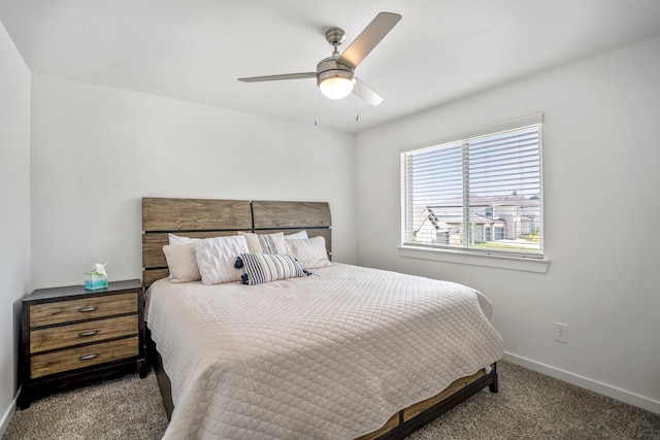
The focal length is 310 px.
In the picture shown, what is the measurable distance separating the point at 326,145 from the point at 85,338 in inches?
121

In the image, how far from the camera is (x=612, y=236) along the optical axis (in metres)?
2.15

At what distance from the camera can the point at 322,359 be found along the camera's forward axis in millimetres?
1364

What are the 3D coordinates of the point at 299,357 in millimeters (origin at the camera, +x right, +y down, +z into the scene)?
(-128, 578, 1317)

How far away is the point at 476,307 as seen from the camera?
81.9 inches

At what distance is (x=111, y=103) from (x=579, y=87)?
147 inches

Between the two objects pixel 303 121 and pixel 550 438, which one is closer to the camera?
pixel 550 438

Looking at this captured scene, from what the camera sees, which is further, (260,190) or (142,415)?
(260,190)

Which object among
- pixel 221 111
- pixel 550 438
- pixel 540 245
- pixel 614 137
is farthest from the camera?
pixel 221 111

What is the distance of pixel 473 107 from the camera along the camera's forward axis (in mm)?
2934

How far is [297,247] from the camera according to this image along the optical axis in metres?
3.15

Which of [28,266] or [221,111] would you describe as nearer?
[28,266]

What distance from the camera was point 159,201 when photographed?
2.85 m

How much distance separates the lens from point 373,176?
4.05 m

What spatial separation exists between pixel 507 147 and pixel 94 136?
3.54m

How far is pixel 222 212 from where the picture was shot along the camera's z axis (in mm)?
3166

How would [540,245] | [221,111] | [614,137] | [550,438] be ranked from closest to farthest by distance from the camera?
[550,438]
[614,137]
[540,245]
[221,111]

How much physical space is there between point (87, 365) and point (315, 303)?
5.79ft

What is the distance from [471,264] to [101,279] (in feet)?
10.3

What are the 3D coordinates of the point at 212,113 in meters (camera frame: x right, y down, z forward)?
(-1.20, -1.09, 3.21)

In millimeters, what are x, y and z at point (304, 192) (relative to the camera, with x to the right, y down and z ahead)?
(-313, -345, 3871)

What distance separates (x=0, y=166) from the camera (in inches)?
70.8

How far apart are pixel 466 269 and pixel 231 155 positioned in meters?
2.66
